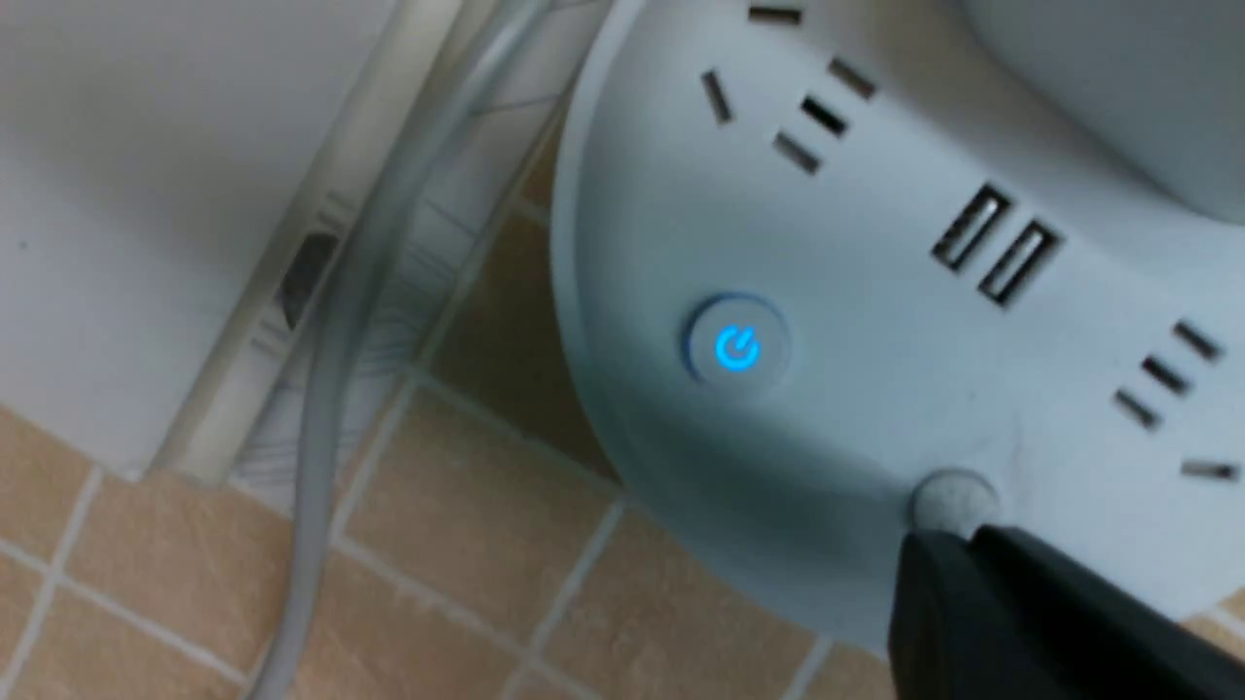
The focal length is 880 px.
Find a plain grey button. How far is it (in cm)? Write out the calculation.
Position in the image: (953, 498)
Endpoints: (912, 495), (1000, 510)
Size in pixels = √((1000 − 912)² + (510 − 495)²) = 89 px
Real size ≈ 1.3 cm
Depth = focal length × real size / size in pixels = 880 × 1.3 / 89 = 12.9 cm
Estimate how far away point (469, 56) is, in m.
0.150
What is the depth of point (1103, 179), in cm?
12.6
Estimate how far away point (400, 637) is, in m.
0.183
